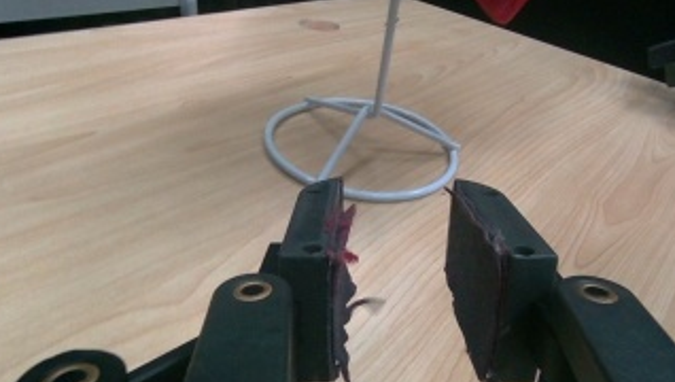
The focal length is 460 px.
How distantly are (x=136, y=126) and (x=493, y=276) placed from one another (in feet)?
0.978

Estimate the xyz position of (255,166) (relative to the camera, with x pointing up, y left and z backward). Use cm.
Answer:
(1.5, 5.2, -29.6)

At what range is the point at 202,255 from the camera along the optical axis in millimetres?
227

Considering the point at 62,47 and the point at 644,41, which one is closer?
the point at 62,47

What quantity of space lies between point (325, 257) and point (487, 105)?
38.4 centimetres

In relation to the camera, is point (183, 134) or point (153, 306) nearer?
point (153, 306)

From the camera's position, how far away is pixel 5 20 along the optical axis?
1447mm

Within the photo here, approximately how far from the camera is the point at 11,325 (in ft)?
0.605

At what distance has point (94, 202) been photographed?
25.1cm

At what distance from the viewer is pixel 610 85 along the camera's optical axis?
51.1 centimetres

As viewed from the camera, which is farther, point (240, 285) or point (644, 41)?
point (644, 41)

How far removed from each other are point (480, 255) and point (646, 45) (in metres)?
1.389

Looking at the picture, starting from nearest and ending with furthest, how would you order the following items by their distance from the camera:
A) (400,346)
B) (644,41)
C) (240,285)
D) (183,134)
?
(240,285)
(400,346)
(183,134)
(644,41)

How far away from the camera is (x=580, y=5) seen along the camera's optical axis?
1268mm

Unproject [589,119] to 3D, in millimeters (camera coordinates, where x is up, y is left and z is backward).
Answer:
(66, -235, -422)

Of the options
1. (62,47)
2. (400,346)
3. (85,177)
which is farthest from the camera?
(62,47)

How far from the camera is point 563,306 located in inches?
2.69

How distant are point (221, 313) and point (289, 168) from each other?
0.226 meters

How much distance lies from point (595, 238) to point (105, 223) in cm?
27.7

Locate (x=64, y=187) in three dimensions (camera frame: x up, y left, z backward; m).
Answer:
(0.002, 0.150, -0.259)

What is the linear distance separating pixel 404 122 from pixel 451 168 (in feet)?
0.152

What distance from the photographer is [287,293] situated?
7.1 centimetres

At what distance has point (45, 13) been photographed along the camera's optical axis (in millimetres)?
1512
